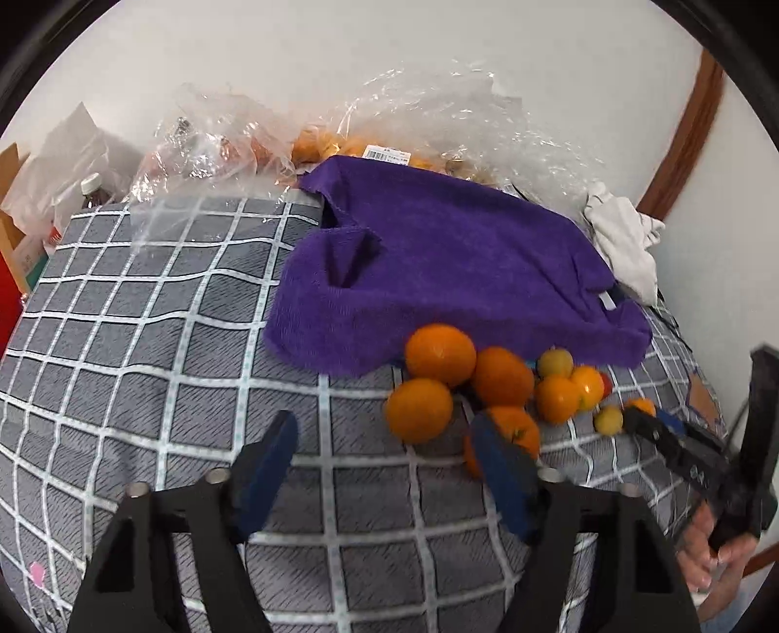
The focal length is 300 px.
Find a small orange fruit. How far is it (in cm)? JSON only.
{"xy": [417, 412], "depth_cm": 13.5}
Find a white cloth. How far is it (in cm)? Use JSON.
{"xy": [623, 233], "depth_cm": 32.6}
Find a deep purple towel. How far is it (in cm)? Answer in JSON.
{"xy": [417, 249], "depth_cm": 24.7}
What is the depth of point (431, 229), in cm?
27.4
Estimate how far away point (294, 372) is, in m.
0.16
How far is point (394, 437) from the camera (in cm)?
14.7
